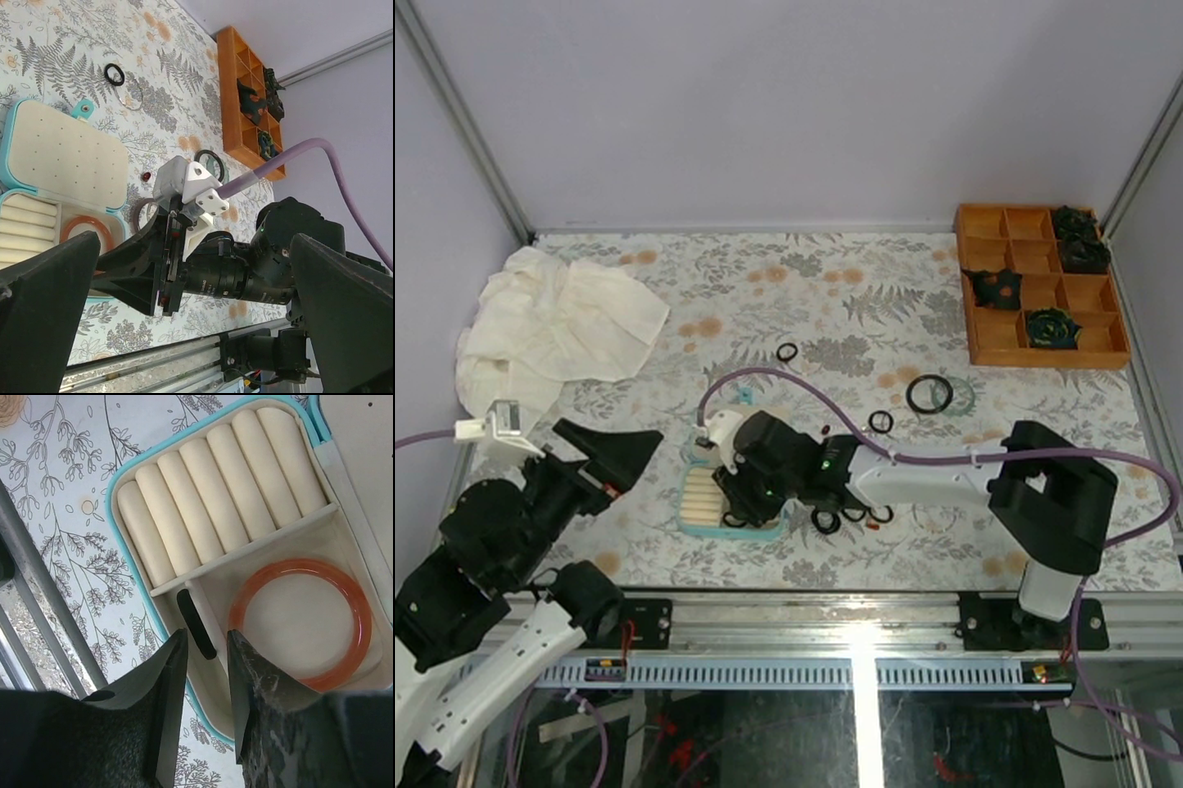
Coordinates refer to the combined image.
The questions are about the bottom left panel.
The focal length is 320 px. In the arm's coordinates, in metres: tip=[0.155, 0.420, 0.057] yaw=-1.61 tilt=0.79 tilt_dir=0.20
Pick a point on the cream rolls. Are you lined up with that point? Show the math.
Cream rolls: pixel (214, 486)
Going straight down, the gripper lands at: (215, 628)
Offset right in the picture: about -0.001 m
Offset up in the picture: about 0.071 m
Picture right, in the arm's axes = (cos(yaw), sin(yaw)) = (cos(-1.61), sin(-1.61)) = (-0.039, -0.999)
Picture up, in the arm's axes = (-sin(yaw), cos(yaw)) = (0.999, -0.039)
Move = offset right * picture right + offset up * picture up = -0.001 * (-0.039, -0.999) + 0.071 * (0.999, -0.039) = (0.071, -0.002) m
New position = tip + move = (0.155, 0.420) + (0.071, -0.002) = (0.226, 0.418) m
Distance to move = sqrt(0.071^2 + (-0.002)^2) = 0.071 m
Lined up (within 0.02 m)? 0.071 >= 0.02, so no
